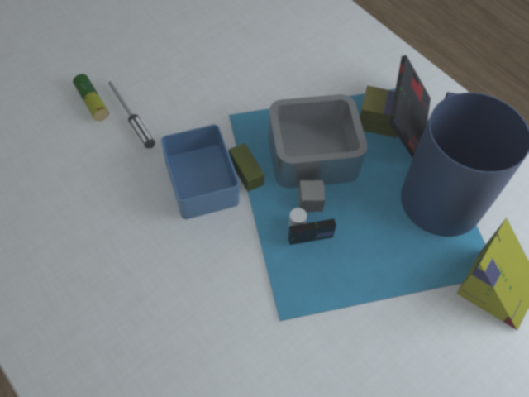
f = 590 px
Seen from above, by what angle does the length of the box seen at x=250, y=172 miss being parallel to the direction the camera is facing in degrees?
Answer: 29
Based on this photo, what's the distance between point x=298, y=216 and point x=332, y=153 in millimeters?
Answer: 82
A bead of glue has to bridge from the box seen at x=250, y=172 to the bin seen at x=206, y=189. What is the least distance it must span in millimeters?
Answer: 4
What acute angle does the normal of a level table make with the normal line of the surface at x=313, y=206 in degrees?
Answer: 90
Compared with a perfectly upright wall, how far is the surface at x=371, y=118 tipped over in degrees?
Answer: 0
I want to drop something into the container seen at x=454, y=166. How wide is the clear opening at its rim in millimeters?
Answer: 99
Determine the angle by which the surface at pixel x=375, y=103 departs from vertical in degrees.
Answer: 90
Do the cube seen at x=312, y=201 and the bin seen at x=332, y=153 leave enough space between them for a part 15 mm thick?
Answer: no
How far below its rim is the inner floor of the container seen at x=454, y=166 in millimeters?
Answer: 129
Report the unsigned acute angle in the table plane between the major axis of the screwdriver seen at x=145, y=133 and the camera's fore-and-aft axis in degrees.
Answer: 35
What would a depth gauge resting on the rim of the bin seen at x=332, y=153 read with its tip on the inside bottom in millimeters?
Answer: 44
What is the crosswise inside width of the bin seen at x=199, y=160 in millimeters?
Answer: 68
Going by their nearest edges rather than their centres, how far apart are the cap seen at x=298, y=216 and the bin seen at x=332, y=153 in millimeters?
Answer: 41
